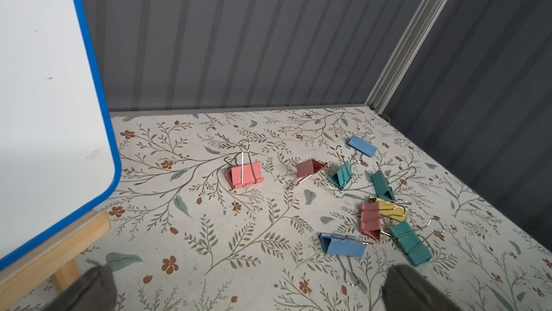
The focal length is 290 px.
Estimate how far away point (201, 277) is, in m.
0.281
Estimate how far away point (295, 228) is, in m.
0.363
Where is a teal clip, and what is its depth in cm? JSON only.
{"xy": [378, 178], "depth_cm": 48.4}
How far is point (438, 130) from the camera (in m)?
0.699
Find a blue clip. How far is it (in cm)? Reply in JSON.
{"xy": [338, 244], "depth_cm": 34.1}
